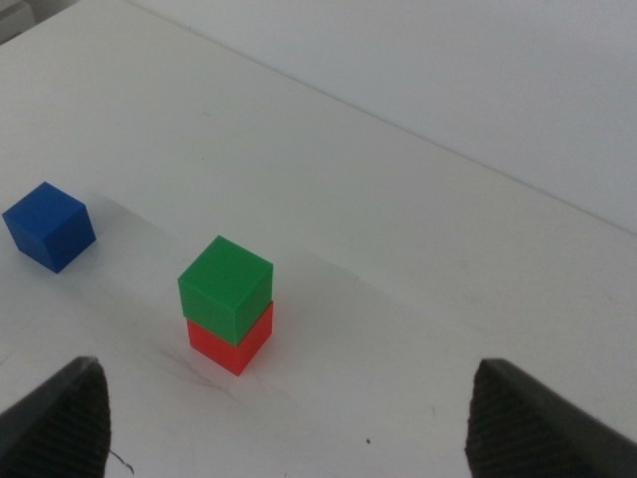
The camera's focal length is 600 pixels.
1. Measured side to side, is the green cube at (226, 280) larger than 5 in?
No.
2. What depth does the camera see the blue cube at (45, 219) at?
20.2 in.
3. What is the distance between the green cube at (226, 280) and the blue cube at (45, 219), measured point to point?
7.4 in.
